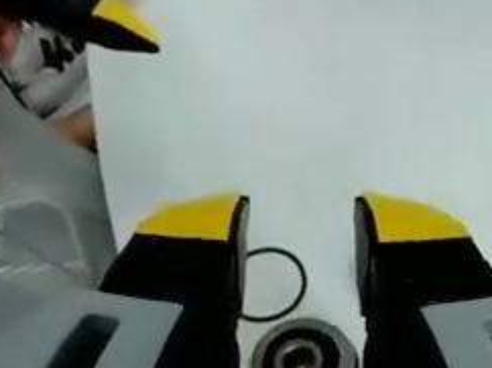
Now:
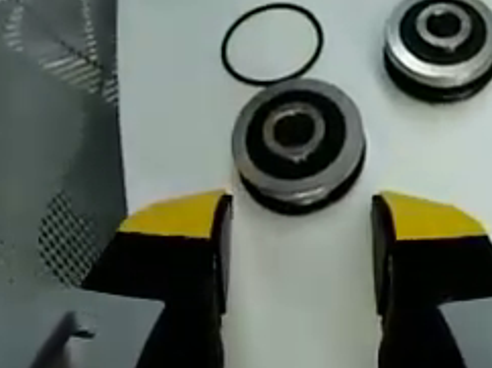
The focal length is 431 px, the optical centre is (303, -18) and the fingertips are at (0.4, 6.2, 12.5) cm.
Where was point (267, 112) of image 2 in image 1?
[276, 347]
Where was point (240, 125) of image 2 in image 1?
[256, 355]
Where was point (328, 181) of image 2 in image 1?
out of view
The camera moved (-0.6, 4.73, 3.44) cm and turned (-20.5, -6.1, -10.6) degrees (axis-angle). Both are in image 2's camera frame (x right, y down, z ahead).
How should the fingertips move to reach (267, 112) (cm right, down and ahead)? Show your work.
In image 1: (276, 347)
Lens distortion: too large to triangulate
Estimated depth ≈ 13.4 cm
Right of the camera ≈ -1.2 cm
Down from the camera ≈ 4.2 cm
Offset = (right, down, depth) - fingertips = (-1.2, 4.2, 13.4) - (0.4, 6.2, 12.5) = (-1.6, -2.0, 0.9) cm
Between the fingers? no
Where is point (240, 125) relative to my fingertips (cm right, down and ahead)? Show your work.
In image 1: (256, 355)
Lens distortion: too large to triangulate
Estimated depth ≈ 13.3 cm
Right of the camera ≈ -2.0 cm
Down from the camera ≈ 4.6 cm
Offset = (right, down, depth) - fingertips = (-2.0, 4.6, 13.3) - (0.4, 6.2, 12.5) = (-2.4, -1.6, 0.8) cm
Between the fingers? maybe
